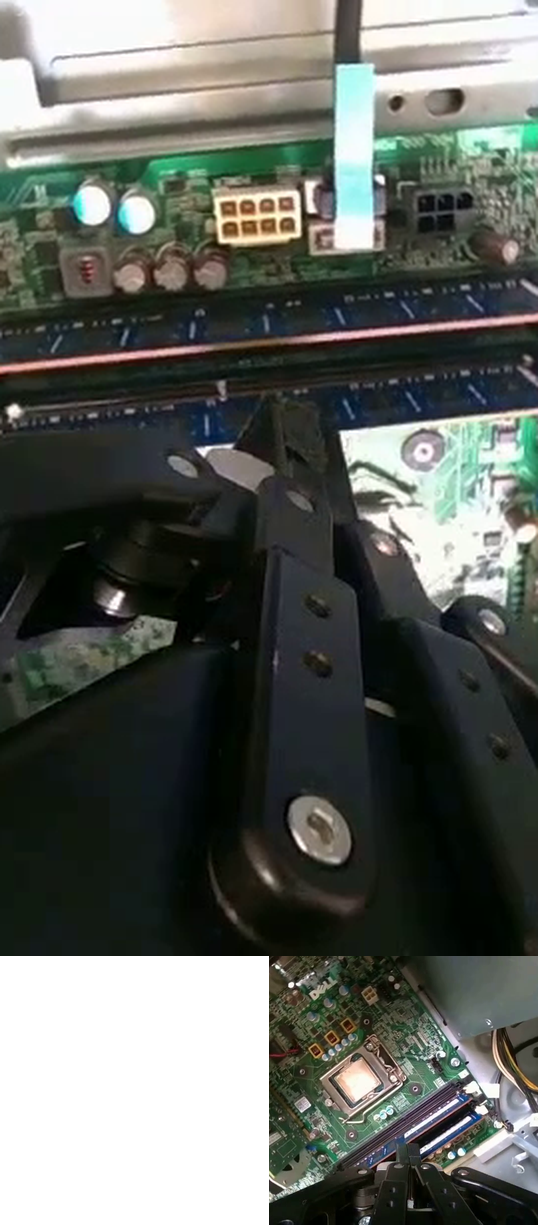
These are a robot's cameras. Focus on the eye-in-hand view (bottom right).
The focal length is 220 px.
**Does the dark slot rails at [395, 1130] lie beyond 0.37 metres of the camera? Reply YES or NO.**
NO.

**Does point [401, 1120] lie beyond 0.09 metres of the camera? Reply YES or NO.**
YES.

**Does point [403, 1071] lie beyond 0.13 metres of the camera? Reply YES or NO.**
YES.

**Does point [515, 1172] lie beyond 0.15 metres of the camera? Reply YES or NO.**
YES.

